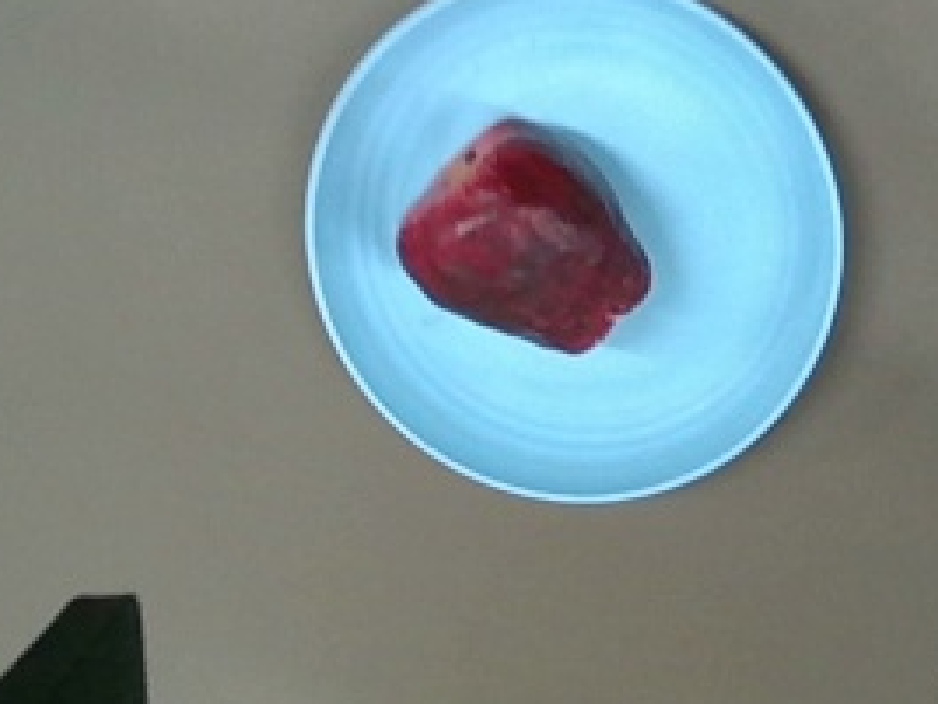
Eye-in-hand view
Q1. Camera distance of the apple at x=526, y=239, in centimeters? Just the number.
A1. 44.9

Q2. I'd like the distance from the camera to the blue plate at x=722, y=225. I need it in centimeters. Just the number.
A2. 50.3

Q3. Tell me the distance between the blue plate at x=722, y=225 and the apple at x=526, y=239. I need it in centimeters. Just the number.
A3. 8.7

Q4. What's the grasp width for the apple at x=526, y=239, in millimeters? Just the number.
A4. 80

